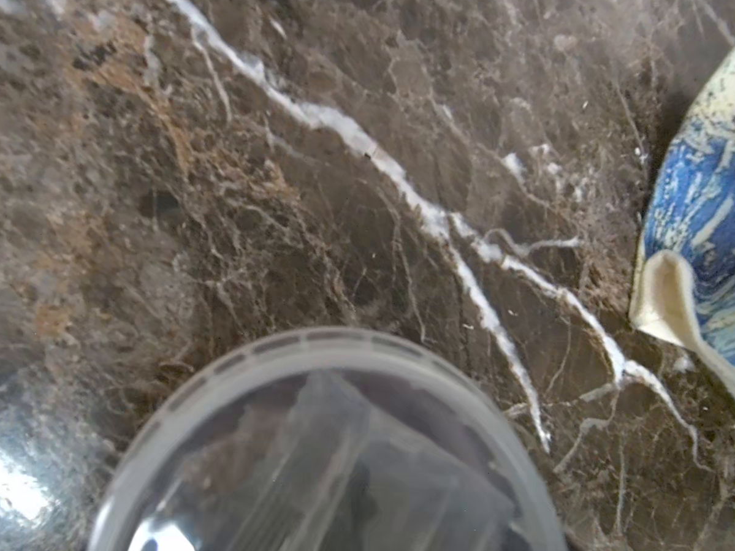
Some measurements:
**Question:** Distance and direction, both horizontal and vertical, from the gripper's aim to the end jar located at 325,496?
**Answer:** Left 0.0 centimeters, up 3.3 centimeters.

